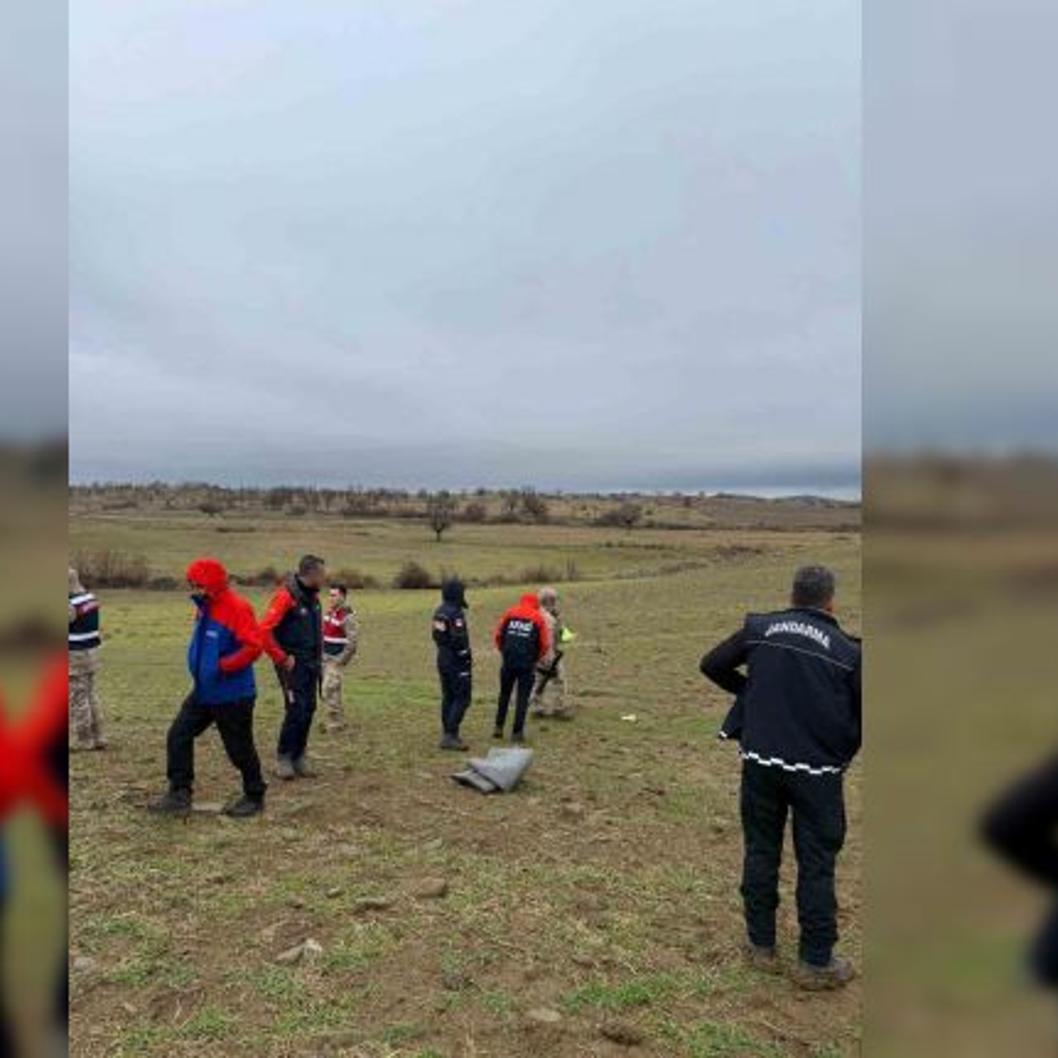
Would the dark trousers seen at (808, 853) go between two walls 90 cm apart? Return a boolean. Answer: true
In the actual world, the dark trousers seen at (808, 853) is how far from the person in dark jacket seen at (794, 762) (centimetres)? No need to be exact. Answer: 54 cm
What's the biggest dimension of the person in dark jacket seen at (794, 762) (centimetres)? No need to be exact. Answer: 179 cm
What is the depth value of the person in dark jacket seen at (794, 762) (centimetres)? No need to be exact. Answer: 464 cm
